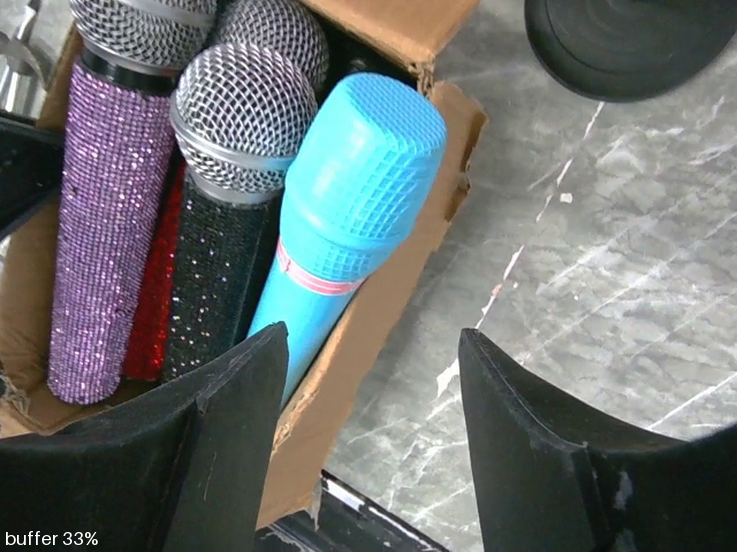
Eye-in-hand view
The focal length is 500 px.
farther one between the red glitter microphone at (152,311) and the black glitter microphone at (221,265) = the red glitter microphone
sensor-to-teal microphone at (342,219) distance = 15.9 centimeters
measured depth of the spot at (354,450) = 36.9 centimeters
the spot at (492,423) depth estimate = 9.7 centimeters
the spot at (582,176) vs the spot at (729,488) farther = the spot at (582,176)
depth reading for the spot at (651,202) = 27.6 centimeters
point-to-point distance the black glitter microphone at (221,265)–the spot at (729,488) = 19.7 centimeters
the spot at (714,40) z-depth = 24.5 centimeters
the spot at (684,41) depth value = 24.8 centimeters
